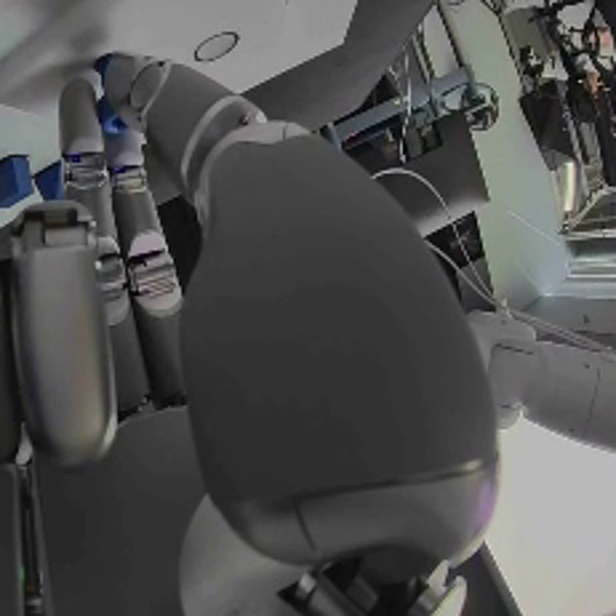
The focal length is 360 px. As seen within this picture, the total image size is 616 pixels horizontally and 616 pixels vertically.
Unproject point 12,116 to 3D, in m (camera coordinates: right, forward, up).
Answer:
(-0.119, 0.101, 0.058)

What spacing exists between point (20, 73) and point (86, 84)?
0.026 m

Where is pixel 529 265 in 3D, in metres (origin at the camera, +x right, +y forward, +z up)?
(2.131, 3.216, 0.207)

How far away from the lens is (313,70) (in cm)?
27.2

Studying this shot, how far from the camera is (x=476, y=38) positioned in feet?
8.869

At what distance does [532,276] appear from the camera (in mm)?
3243

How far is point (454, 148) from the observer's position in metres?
1.456

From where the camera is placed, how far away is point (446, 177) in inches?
59.28

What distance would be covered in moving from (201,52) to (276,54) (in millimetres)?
75

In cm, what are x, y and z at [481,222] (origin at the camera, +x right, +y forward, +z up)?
(163.1, 319.7, 54.6)

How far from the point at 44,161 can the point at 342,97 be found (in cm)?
37.8

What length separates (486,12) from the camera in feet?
8.587

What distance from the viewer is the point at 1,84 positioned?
78 mm

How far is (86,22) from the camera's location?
7.7 centimetres

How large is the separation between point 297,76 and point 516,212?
139.56 inches

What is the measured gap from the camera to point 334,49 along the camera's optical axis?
0.247m

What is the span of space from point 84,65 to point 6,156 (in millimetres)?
71

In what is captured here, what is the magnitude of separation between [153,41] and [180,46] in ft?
0.050
